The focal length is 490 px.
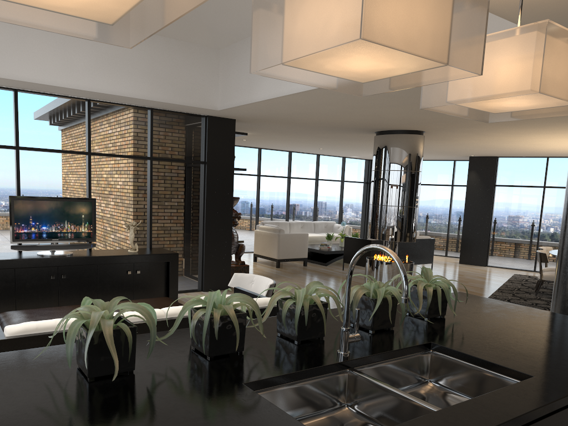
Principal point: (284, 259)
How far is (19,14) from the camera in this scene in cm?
128

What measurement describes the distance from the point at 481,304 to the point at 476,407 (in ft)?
4.87

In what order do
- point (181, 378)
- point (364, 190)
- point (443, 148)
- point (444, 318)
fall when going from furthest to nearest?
point (364, 190), point (443, 148), point (444, 318), point (181, 378)

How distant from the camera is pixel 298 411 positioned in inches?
63.6

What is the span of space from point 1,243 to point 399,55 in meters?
6.10

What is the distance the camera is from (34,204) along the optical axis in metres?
5.89

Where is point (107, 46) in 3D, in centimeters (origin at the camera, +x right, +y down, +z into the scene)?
(-215, -259, 596)

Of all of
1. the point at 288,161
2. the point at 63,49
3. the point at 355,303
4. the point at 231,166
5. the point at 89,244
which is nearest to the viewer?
the point at 355,303

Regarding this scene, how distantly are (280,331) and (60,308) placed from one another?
330cm

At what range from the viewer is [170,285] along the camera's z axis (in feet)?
22.1

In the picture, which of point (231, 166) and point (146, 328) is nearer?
point (146, 328)

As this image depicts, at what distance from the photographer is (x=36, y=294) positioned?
5.84 metres

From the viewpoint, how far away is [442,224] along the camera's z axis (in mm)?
14100

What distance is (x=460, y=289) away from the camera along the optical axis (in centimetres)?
909

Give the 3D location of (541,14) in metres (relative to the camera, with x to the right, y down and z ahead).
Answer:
(1.50, -1.43, 2.86)

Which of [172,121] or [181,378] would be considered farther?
[172,121]

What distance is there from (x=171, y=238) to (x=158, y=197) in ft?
2.13

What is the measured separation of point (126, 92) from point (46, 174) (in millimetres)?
1501

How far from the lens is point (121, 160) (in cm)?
688

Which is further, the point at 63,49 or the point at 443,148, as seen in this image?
the point at 443,148

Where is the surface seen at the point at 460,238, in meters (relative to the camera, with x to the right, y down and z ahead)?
(5.00, -0.61, 13.86)

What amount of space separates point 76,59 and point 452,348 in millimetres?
5654

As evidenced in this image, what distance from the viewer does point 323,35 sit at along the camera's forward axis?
1.37 m
